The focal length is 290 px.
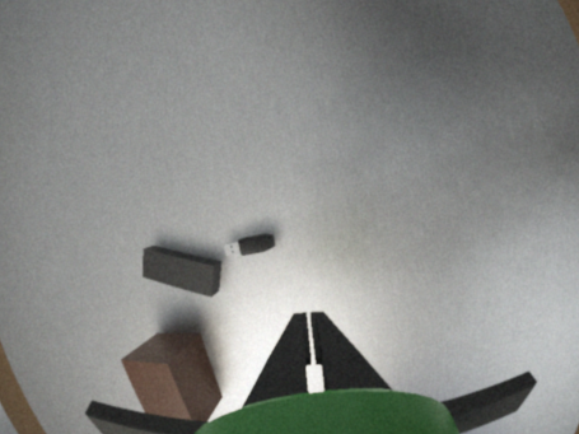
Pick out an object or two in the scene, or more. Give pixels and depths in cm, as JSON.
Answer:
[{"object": "block", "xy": [182, 270], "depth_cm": 19.8}, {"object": "plug", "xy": [251, 245], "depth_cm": 18.8}]

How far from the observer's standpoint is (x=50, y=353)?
0.885ft

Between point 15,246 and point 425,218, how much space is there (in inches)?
18.30

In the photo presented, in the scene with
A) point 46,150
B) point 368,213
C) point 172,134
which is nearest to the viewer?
point 368,213

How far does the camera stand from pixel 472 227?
0.173 meters

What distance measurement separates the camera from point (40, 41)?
0.775ft

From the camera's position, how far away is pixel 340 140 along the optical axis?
7.29 inches

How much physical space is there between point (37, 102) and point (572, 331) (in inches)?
24.24

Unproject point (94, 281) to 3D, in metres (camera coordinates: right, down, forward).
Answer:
(-0.190, 0.064, 0.235)

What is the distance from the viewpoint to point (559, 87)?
0.147 m

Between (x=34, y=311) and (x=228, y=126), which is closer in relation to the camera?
(x=228, y=126)

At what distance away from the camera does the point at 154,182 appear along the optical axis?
0.697ft

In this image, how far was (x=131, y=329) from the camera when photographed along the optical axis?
0.758 ft

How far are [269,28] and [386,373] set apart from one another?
27.6cm

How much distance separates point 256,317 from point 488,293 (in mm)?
174

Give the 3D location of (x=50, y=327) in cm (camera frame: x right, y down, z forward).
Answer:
(-30.3, 14.2, 26.2)

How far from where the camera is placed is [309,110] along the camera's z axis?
18.7 centimetres
